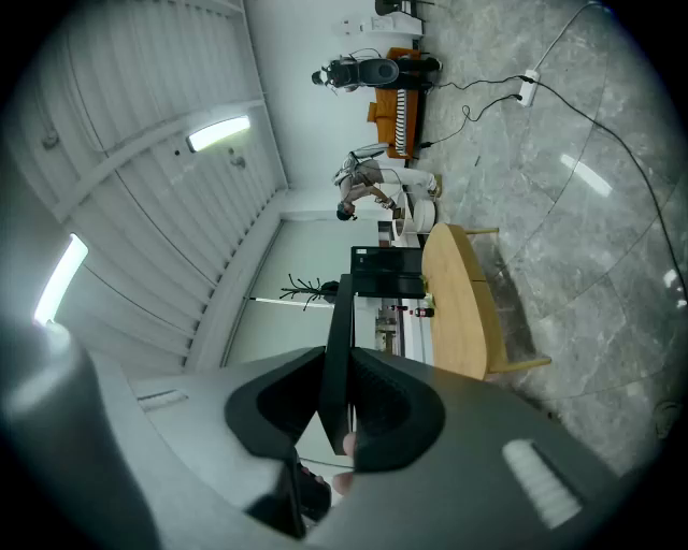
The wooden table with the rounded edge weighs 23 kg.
What depth would a depth sensor at the camera report for the tabletop at <458, 302>? Tell me briefly. Answer: That's 2.3 ft.
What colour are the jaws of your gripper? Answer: The jaws of my gripper are black.
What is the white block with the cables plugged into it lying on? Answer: It is lying on the shiny grey floor.
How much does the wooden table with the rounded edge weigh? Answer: 23 kg
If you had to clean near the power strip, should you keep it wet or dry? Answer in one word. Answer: Dry
Find the distance between point <474, 212> and the camera. Tell me briefly. Answer: I'd say 3.5 ft.
Is point <414, 173> further back in the scene than point <343, 147>? (Y/N) Answer: N
What's the distance between point <343, 147> and the tabletop at <458, 302>? Tell me briefly. Answer: My estimate is 10.6 ft.
